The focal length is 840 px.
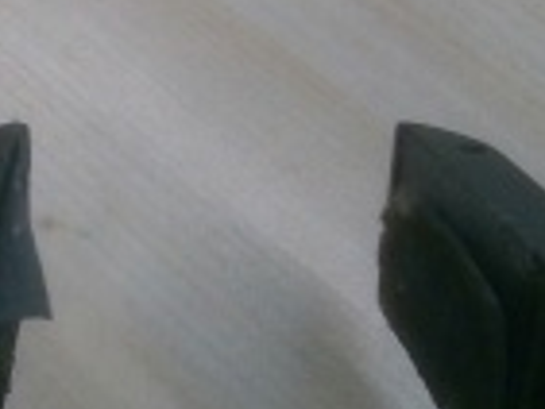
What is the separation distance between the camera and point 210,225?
0.136m

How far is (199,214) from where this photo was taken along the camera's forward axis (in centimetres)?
13.7

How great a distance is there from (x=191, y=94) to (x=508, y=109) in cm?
5.3

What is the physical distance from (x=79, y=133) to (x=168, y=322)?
0.116 feet

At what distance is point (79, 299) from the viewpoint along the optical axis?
0.130 metres

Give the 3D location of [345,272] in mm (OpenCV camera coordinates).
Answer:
(11, 10, 136)

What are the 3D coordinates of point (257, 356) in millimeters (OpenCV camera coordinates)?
(-3, 23, 130)

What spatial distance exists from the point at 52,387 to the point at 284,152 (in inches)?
2.09

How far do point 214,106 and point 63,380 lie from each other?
52 mm

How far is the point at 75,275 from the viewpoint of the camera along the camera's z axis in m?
0.131

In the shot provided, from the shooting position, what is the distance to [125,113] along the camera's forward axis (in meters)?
0.141

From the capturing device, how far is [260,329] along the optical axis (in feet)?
0.432

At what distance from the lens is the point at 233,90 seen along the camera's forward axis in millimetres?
145

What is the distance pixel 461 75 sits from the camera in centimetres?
14.9

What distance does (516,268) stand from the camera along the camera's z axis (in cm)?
7.7

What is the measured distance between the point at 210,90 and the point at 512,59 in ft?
0.171

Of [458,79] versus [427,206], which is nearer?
[427,206]

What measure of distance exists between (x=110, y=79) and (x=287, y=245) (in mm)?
42

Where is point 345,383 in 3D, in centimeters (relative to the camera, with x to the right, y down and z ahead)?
(1.0, 2.6, 13.1)

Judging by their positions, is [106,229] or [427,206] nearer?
[427,206]
